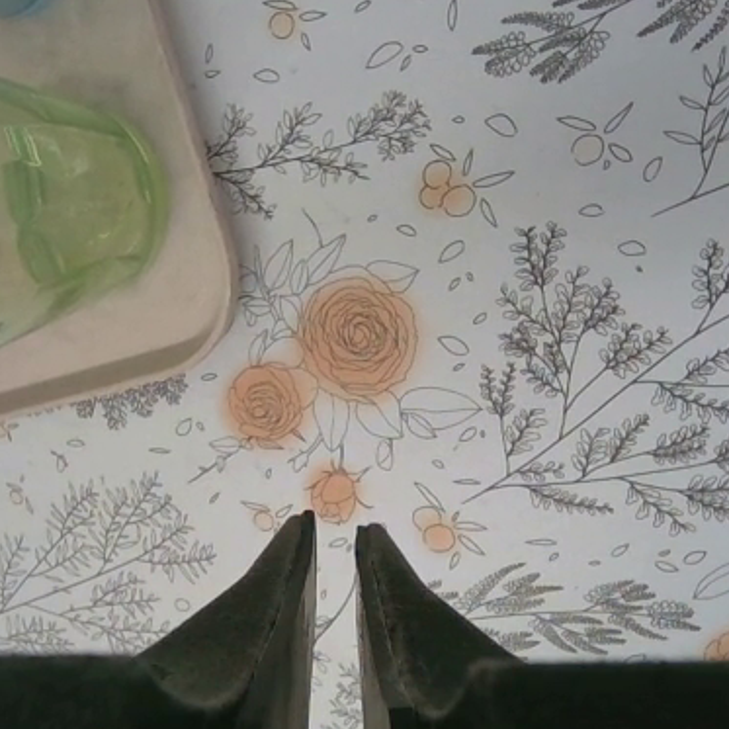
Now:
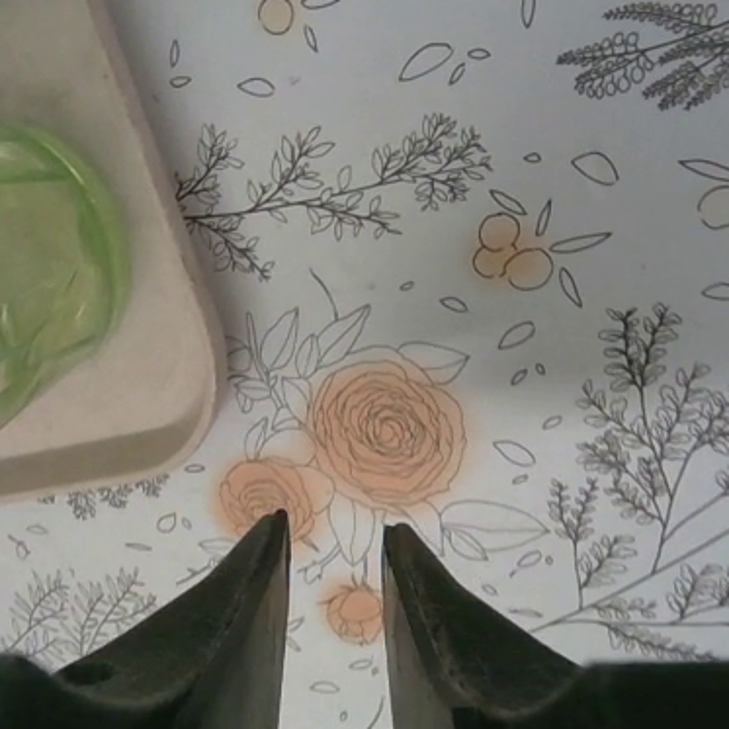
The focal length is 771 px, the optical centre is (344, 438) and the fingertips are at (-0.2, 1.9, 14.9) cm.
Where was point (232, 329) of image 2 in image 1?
[243, 258]
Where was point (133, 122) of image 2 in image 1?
[180, 100]
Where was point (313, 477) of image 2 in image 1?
[302, 377]
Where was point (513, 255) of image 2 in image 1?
[447, 190]
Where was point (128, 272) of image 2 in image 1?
[166, 217]
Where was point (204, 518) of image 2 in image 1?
[214, 420]
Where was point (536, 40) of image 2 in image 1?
[458, 38]
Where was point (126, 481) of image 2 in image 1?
[150, 389]
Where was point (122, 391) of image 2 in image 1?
[155, 313]
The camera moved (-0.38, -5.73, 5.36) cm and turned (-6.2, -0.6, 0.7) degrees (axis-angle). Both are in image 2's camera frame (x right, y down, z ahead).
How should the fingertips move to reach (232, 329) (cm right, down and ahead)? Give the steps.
Match in image 1: (243, 258)
Lens distortion: small
With the camera's turn undone = (243, 258) rotated by (6.2, 0.6, -0.7) degrees = (245, 169)
Shift in y = 169 - 329 = -160 px
Pixels from centre = 169 - 438 = -269 px
Depth = (focal length * move down - pixels from centre * move ahead) / shift = (771 * (-5.73) - (-269) * 5.36) / (-160) = (-4417.83 - (-1441.84)) / (-160) = -2975.99 / (-160) = 18.6 cm
Right of the camera = (x - centre x) * depth / focal length = (232 - 344) * 18.6 / 771 = -2.7 cm
Down from the camera = (y - centre y) * depth / focal length = (329 - 438) * 18.6 / 771 = -2.6 cm
Offset = (right, down, depth) - fingertips = (-2.7, -2.6, 18.6) - (-0.2, 1.9, 14.9) = (-2.5, -4.5, 3.7) cm
Between the fingers? no
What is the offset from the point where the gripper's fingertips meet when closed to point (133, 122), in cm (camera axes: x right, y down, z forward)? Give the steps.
Match in image 1: (180, 100)
Lens distortion: small
With the camera's turn undone = (180, 100) rotated by (6.2, 0.6, -0.7) degrees = (175, -2)
Shift in y = -2 - 122 = -124 px
Pixels from centre = -2 - 438 = -440 px
Depth = (focal length * move down - pixels from centre * move ahead) / shift = (771 * (-5.73) - (-440) * 5.36) / (-124) = (-4417.83 - (-2358.4)) / (-124) = -2059.43 / (-124) = 16.6 cm
Right of the camera = (x - centre x) * depth / focal length = (133 - 344) * 16.6 / 771 = -4.5 cm
Down from the camera = (y - centre y) * depth / focal length = (122 - 438) * 16.6 / 771 = -6.8 cm
Offset = (right, down, depth) - fingertips = (-4.5, -6.8, 16.6) - (-0.2, 1.9, 14.9) = (-4.3, -8.7, 1.7) cm
Between the fingers? no
